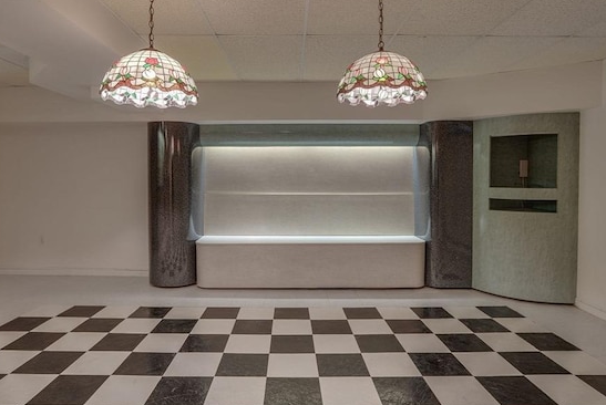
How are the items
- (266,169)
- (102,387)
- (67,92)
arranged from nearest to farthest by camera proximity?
1. (102,387)
2. (67,92)
3. (266,169)

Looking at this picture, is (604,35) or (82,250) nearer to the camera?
(604,35)

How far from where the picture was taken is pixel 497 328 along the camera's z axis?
393cm

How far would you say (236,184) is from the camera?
577cm

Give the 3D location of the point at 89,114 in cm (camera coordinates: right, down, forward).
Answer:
(-307, -126, 534)

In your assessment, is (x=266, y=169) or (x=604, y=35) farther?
(x=266, y=169)

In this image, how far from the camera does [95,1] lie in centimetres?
285

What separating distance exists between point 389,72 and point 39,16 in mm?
2406

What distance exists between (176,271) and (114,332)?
5.15ft

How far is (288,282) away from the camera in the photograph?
5.23 metres

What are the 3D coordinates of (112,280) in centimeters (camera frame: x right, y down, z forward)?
(-285, 116, 563)

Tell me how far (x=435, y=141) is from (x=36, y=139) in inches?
239

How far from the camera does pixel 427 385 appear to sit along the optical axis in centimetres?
280

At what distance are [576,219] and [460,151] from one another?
60.9 inches

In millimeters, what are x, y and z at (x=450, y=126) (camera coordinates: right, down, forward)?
(1989, -1031, 5229)

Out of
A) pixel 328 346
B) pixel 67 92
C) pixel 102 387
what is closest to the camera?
pixel 102 387

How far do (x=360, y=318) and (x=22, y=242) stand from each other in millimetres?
5430

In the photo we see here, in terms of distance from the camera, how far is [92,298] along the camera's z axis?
4766 millimetres

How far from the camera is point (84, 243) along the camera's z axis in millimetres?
5934

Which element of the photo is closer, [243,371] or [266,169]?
[243,371]

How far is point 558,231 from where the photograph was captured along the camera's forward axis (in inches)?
185

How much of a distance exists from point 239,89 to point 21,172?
384 cm

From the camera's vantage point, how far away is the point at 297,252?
17.1 feet
